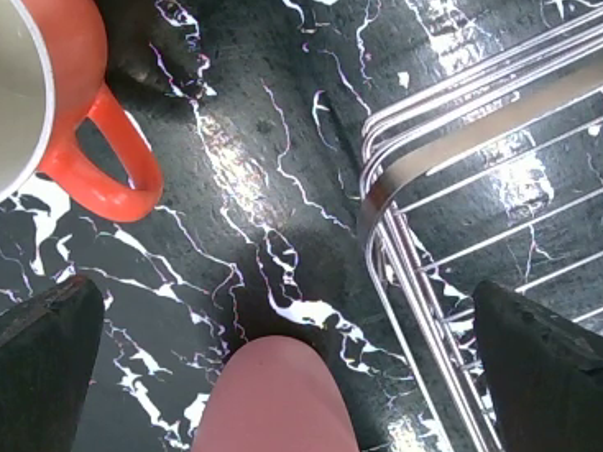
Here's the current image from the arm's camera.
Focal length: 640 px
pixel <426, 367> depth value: 334 mm
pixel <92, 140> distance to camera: 282 mm
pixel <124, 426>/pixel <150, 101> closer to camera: pixel <150, 101>
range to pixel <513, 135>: 287 mm
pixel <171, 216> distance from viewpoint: 298 mm
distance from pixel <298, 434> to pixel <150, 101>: 151 mm
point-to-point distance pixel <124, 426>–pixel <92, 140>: 158 mm
